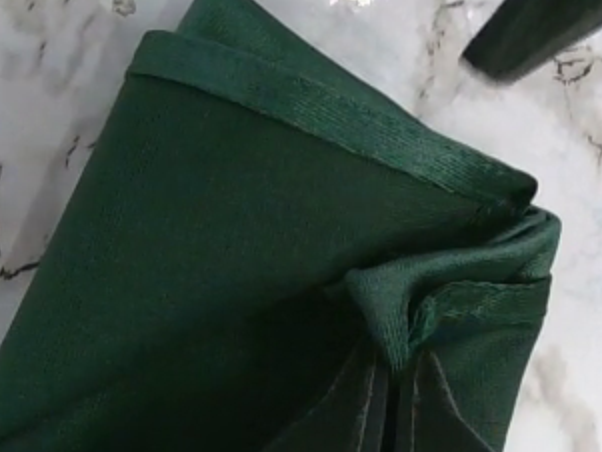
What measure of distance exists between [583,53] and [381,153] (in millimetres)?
76

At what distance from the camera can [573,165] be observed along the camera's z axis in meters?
0.18

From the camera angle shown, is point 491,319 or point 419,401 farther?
point 491,319

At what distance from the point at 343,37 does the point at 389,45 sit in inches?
0.41

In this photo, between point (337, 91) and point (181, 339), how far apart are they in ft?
0.16

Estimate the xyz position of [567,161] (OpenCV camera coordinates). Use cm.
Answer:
(6.3, -1.6, 18.0)

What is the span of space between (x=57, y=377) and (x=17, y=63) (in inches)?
1.96

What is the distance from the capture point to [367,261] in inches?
5.34

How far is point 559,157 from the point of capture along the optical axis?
0.587 ft

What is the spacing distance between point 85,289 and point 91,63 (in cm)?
3.8

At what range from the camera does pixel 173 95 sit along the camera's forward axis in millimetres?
130

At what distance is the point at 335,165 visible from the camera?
135 millimetres

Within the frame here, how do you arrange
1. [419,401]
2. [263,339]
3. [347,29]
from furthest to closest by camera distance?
[347,29]
[263,339]
[419,401]

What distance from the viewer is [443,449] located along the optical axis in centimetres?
9.2

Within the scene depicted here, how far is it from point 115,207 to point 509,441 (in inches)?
3.96

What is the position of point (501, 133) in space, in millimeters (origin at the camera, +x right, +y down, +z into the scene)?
(45, -21, 172)

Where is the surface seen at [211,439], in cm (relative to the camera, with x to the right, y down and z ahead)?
(-1.4, 3.5, 13.2)

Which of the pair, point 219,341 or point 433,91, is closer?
point 219,341

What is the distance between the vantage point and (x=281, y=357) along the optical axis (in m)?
0.13

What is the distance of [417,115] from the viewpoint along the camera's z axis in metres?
0.16

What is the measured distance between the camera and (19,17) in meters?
0.13

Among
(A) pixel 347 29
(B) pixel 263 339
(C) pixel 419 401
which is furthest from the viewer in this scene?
(A) pixel 347 29
